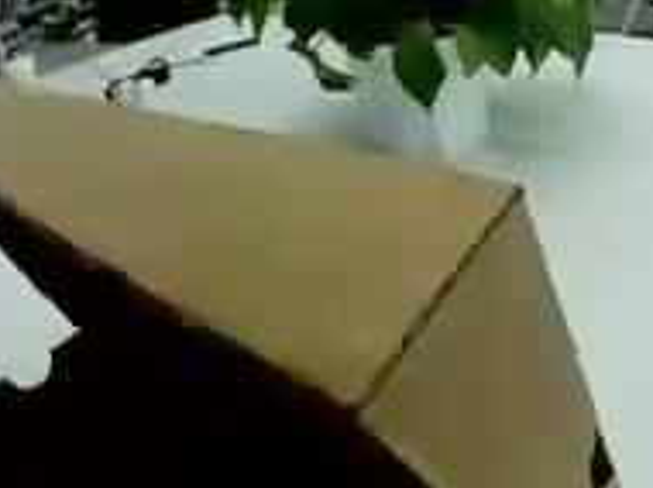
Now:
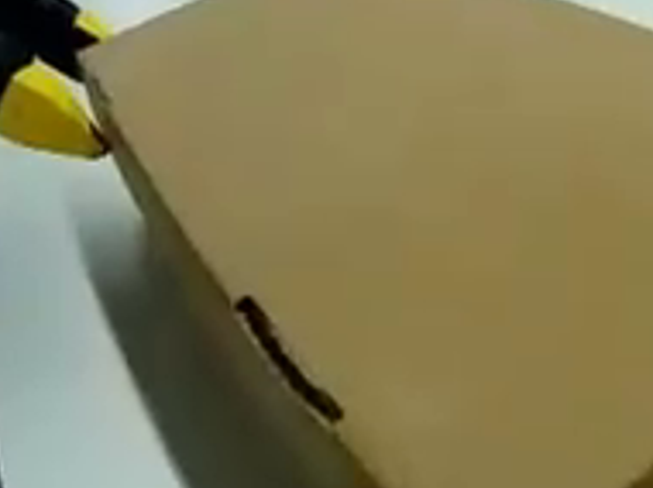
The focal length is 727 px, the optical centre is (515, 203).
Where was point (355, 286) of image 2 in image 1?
out of view
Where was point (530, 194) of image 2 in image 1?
out of view
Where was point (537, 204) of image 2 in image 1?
out of view
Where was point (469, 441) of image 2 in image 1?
out of view
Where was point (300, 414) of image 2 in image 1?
out of view
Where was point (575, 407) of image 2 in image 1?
out of view
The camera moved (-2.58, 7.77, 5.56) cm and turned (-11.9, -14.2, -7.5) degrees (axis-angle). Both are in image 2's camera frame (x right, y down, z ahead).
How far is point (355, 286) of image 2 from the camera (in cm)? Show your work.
In image 1: out of view, so can't triangulate
Depth by eye: about 14.2 cm
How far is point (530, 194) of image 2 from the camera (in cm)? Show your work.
In image 1: out of view, so can't triangulate
Depth by eye: about 16.0 cm
